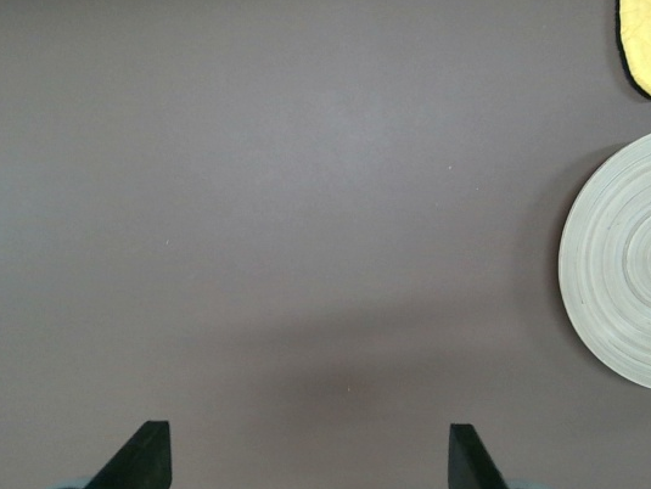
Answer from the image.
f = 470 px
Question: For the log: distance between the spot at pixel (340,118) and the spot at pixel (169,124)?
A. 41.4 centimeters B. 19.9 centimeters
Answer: B

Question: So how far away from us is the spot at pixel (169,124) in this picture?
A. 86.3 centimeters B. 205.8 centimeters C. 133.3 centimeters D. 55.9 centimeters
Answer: D

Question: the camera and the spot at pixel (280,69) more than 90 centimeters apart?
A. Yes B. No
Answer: B

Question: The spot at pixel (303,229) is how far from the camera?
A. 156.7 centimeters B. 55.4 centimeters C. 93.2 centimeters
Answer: B

